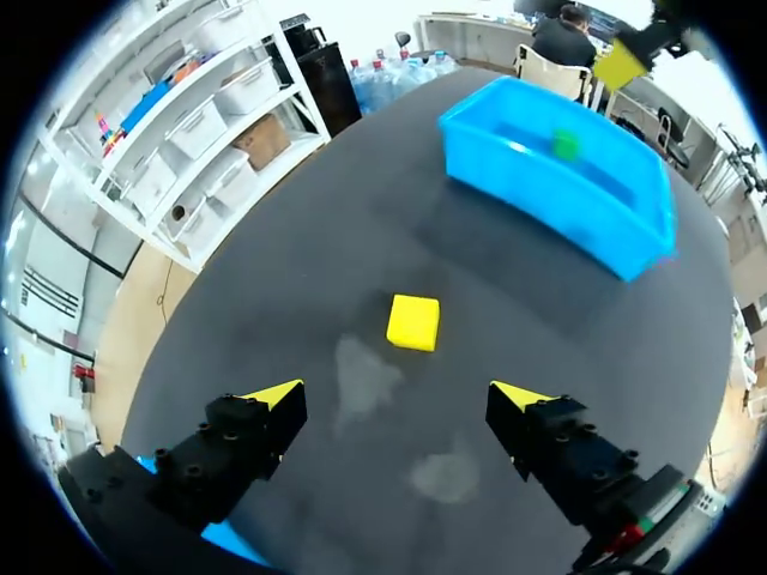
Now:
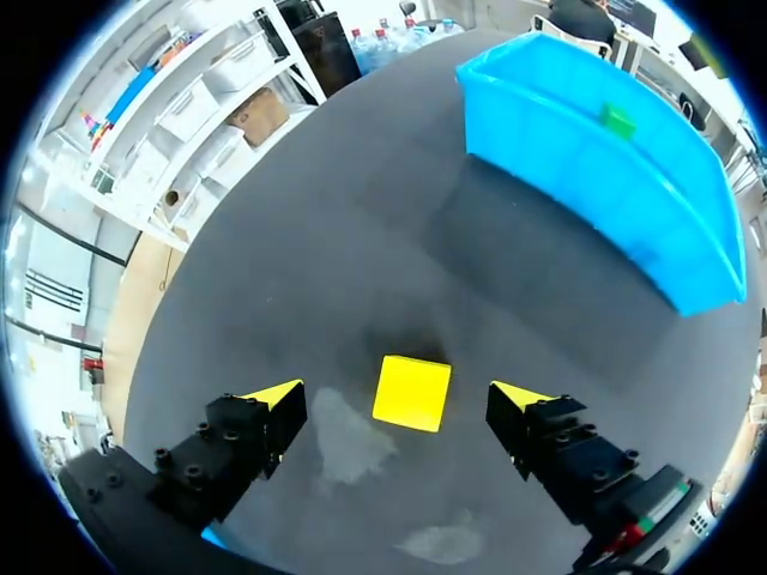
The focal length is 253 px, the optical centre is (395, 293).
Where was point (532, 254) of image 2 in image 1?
[494, 241]
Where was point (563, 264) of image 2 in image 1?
[518, 247]
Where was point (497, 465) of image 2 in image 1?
[482, 391]
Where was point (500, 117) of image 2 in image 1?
[469, 151]
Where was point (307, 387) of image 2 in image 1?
[333, 338]
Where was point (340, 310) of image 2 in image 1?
[361, 281]
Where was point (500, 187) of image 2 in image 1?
[472, 199]
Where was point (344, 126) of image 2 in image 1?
[358, 155]
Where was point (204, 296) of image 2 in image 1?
[240, 280]
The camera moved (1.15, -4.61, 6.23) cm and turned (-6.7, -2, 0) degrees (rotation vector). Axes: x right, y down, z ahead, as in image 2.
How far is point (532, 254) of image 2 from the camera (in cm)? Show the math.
Same point in image 1: (494, 241)
Lens distortion: too large to triangulate
Depth ≈ 13.8 cm
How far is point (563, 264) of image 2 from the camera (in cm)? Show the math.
Same point in image 1: (518, 247)
Lens distortion: too large to triangulate
Depth ≈ 13.2 cm
